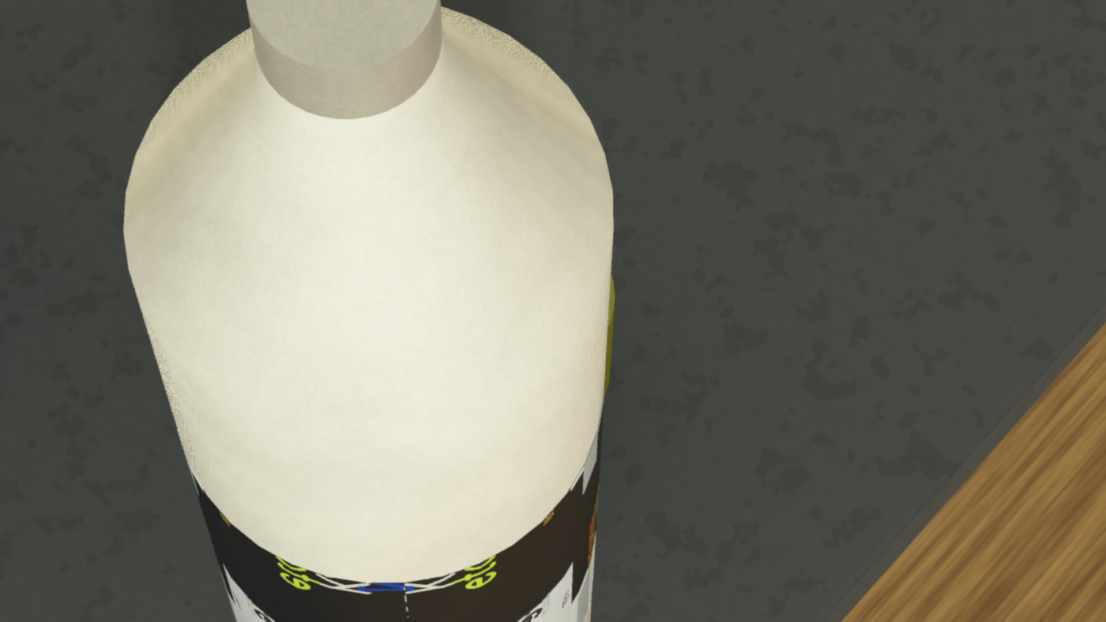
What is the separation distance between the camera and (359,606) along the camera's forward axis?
576 millimetres

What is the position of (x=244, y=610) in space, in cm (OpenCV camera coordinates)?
(-6.9, 6.7, 63.1)

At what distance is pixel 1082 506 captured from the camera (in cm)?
158.8

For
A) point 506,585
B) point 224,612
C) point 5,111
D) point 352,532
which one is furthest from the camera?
point 5,111

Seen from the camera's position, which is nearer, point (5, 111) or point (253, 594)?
point (253, 594)

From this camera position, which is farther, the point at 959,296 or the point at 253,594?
the point at 959,296

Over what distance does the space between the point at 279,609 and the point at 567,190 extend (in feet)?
0.486

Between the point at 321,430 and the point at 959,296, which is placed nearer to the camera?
the point at 321,430

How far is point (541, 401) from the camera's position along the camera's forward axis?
509 millimetres

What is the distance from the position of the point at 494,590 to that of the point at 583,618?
3.81 inches

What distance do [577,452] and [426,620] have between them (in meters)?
0.055

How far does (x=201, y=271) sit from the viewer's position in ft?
1.586

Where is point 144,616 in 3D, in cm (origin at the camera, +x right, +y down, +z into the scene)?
(-10.4, 7.8, 72.0)

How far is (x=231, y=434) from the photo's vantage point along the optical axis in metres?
0.509

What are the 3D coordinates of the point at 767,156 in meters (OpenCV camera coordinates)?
(0.059, -0.042, 0.776)

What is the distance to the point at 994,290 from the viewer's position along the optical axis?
75.9 centimetres

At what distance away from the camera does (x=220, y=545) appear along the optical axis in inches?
23.58

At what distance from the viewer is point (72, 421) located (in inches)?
29.22

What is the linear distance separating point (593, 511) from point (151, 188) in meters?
0.161

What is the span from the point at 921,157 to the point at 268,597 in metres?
0.262

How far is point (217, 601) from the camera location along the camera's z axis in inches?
28.43

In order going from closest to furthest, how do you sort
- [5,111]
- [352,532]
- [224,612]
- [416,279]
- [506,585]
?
[416,279] → [352,532] → [506,585] → [224,612] → [5,111]

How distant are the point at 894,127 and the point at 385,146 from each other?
1.141ft
